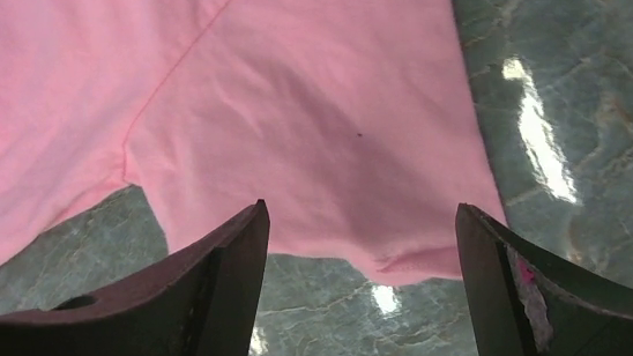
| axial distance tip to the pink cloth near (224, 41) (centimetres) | 10.0 |
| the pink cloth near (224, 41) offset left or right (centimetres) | 6.6 left |
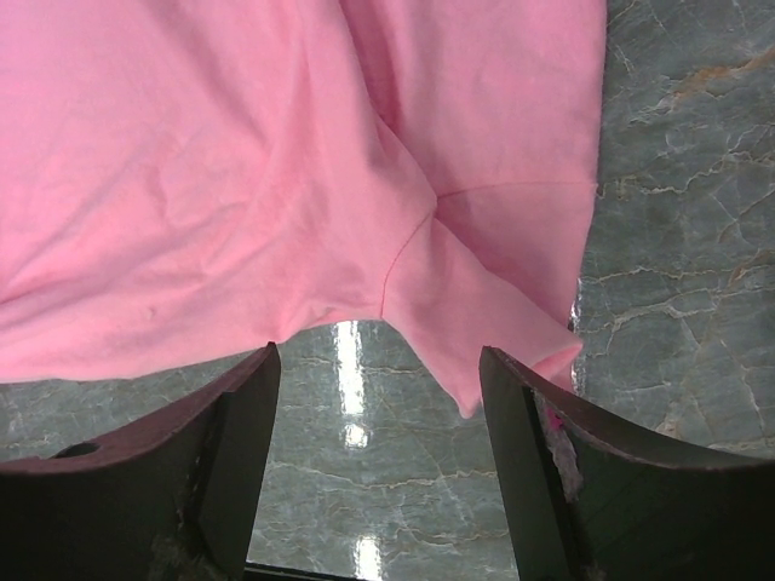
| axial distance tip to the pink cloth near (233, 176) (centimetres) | 14.3 |
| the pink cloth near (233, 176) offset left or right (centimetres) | 8.3 left |
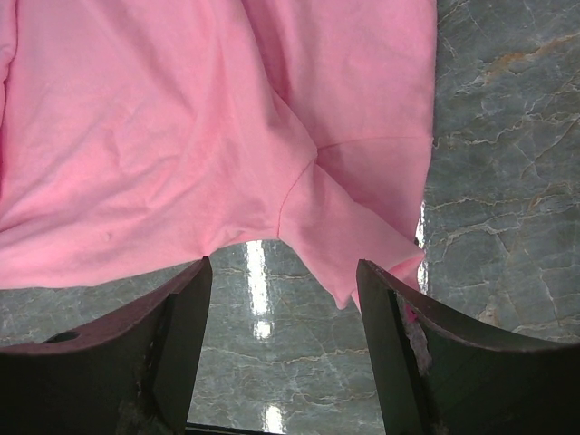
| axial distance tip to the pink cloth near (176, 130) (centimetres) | 14.6 |
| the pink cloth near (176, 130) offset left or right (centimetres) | 8.3 left |
